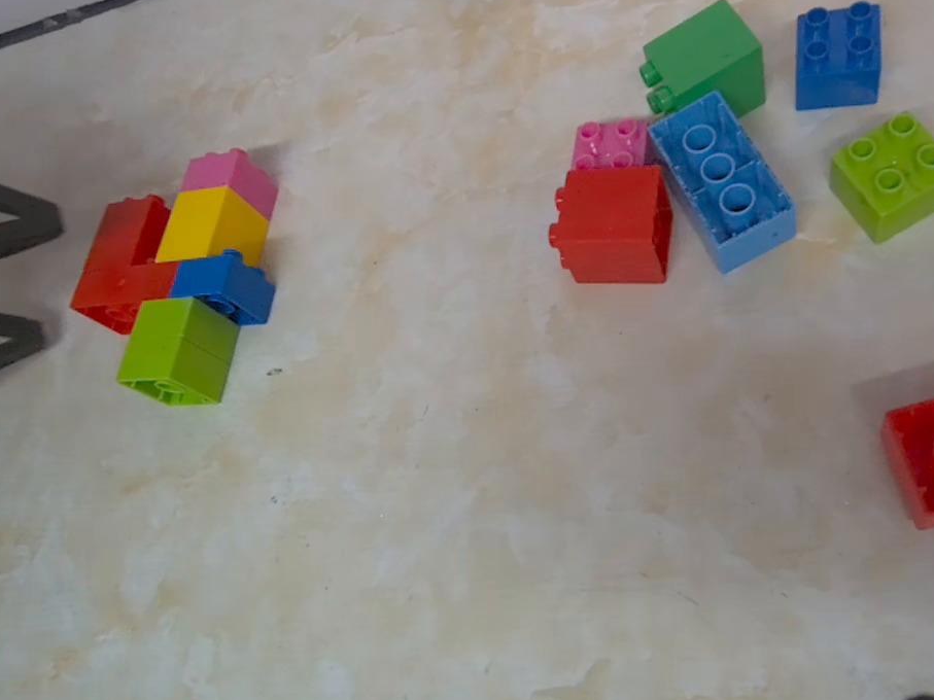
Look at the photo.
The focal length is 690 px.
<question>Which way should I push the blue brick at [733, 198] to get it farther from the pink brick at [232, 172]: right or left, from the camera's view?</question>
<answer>right</answer>
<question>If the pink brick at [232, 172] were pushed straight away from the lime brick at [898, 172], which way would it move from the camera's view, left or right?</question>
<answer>left</answer>
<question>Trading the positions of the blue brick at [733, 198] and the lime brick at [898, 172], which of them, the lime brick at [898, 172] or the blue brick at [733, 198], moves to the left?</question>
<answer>the lime brick</answer>
